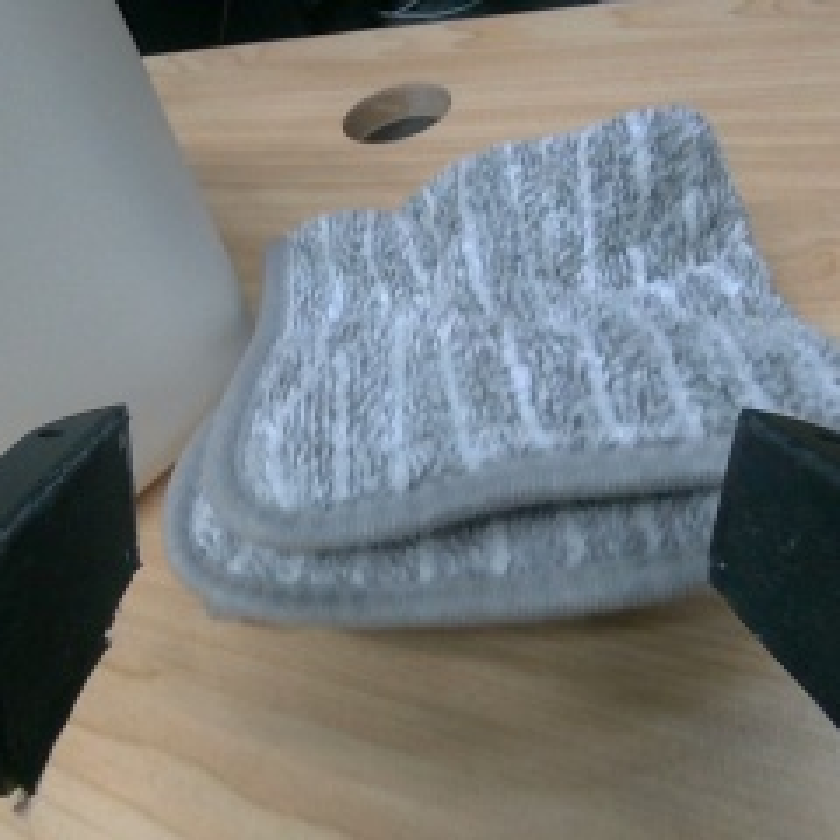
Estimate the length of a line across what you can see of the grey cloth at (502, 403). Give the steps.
Actual size ≈ 15.3 cm
Endpoints: (170, 538), (774, 294)
Size in pixels = √((774 - 170)² + (538 - 294)²) = 651 px
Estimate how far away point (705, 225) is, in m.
0.201
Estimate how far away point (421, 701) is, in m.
0.167
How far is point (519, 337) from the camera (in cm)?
15.3
